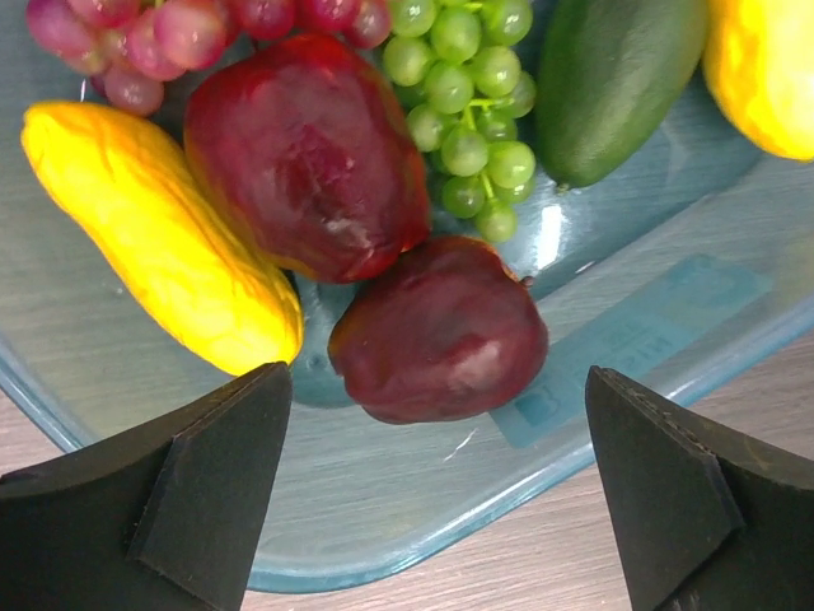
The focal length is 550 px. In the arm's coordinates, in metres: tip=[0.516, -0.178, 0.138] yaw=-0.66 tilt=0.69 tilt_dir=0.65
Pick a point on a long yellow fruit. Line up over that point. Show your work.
Long yellow fruit: pixel (205, 285)
Where the gripper would land: (409, 332)
Gap right in the picture ≈ -0.071 m
Gap up in the picture ≈ 0.016 m
Picture right, in the arm's axes = (cos(yaw), sin(yaw)) = (cos(-0.66), sin(-0.66)) = (0.790, -0.613)
Picture up, in the arm's axes = (-sin(yaw), cos(yaw)) = (0.613, 0.790)
Move = gap right · picture right + gap up · picture up = -0.071 · (0.790, -0.613) + 0.016 · (0.613, 0.790) = (-0.046, 0.056) m
Target = tip + move = (0.516, -0.178) + (-0.046, 0.056) = (0.470, -0.122) m
Length of the move = √((-0.046)² + 0.056²) = 0.072 m
Already lined up (within 0.02 m)? 0.072 ≥ 0.02, so no
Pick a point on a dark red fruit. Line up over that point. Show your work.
Dark red fruit: pixel (436, 349)
Where the gripper would land: (409, 332)
Gap right in the picture ≈ 0.009 m
Gap up in the picture ≈ -0.006 m
Picture right, in the arm's axes = (cos(yaw), sin(yaw)) = (cos(-0.66), sin(-0.66)) = (0.790, -0.613)
Picture up, in the arm's axes = (-sin(yaw), cos(yaw)) = (0.613, 0.790)
Move = gap right · picture right + gap up · picture up = 0.009 · (0.790, -0.613) + (-0.006) · (0.613, 0.790) = (0.003, -0.010) m
Target = tip + move = (0.516, -0.178) + (0.003, -0.010) = (0.519, -0.188) m
Length of the move = √(0.003² + (-0.010)²) = 0.010 m
Already lined up (within 0.02 m)? 0.010 < 0.02, so yes
